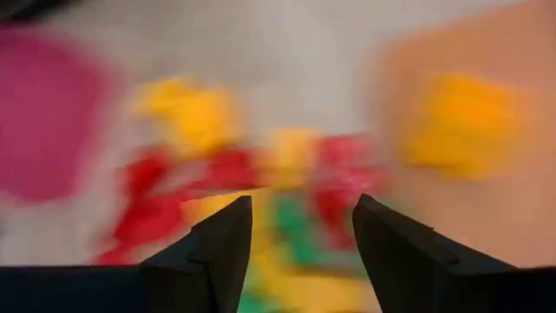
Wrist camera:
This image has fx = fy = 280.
**Question:** Find the depth of the point at (420, 63). [m] No need to be exact.
**Answer:** 0.27m.

**Question:** Tell me if the point at (43, 36) is nearer to the camera than 0.87m.
**Answer:** Yep.

**Question:** How far from the point at (355, 123) is the point at (420, 63), in m? No need to be exact.
**Answer:** 0.08m.

**Question:** Let me know the depth of the point at (301, 24). [m] No need to be exact.
**Answer:** 0.30m.

